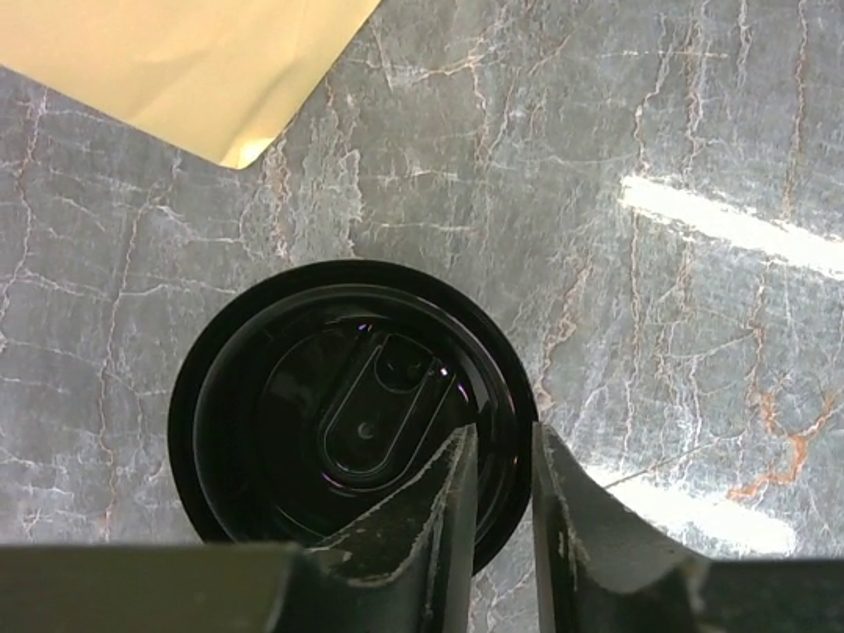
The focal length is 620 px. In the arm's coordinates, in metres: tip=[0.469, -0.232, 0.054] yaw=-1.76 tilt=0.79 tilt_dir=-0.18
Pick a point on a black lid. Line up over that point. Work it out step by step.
Black lid: pixel (329, 381)
Going straight down, the gripper lands at: (504, 431)
Gap right in the image ≈ -0.046 m
Gap up in the image ≈ 0.013 m
Image right, in the arm's axes = (cos(yaw), sin(yaw)) = (cos(-1.76), sin(-1.76)) = (-0.188, -0.982)
Image up, in the arm's axes = (-sin(yaw), cos(yaw)) = (0.982, -0.188)
Move = gap right * image right + gap up * image up = -0.046 * (-0.188, -0.982) + 0.013 * (0.982, -0.188) = (0.021, 0.043) m
Goal = tip + move = (0.469, -0.232) + (0.021, 0.043) = (0.490, -0.189) m
Distance to move = sqrt(0.021^2 + 0.043^2) = 0.048 m
Lined up before the move (within 0.02 m)? 0.048 >= 0.02, so no
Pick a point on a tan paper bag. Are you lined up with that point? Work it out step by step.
Tan paper bag: pixel (207, 68)
Going straight down, the gripper lands at: (504, 431)
Gap right in the image ≈ -0.061 m
Gap up in the image ≈ 0.082 m
Image right, in the arm's axes = (cos(yaw), sin(yaw)) = (cos(-1.76), sin(-1.76)) = (-0.188, -0.982)
Image up, in the arm's axes = (-sin(yaw), cos(yaw)) = (0.982, -0.188)
Move = gap right * image right + gap up * image up = -0.061 * (-0.188, -0.982) + 0.082 * (0.982, -0.188) = (0.092, 0.044) m
Goal = tip + move = (0.469, -0.232) + (0.092, 0.044) = (0.561, -0.188) m
Distance to move = sqrt(0.092^2 + 0.044^2) = 0.102 m
Lined up (within 0.02 m)? 0.102 >= 0.02, so no
